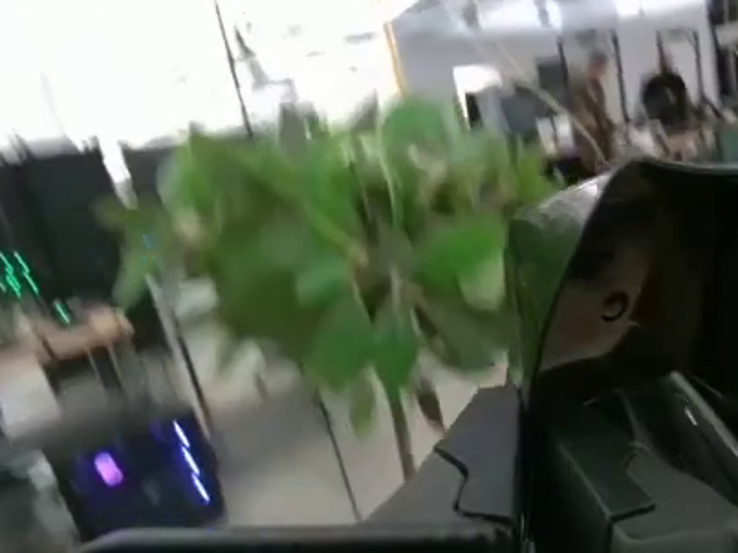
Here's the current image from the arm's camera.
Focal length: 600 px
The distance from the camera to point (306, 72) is 4.07 m.
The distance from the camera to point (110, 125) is 3.34 m.
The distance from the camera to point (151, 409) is 2.53 m.
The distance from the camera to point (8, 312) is 2.69 m.
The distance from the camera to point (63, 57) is 3.23 m.
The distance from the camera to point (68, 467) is 2.41 m.
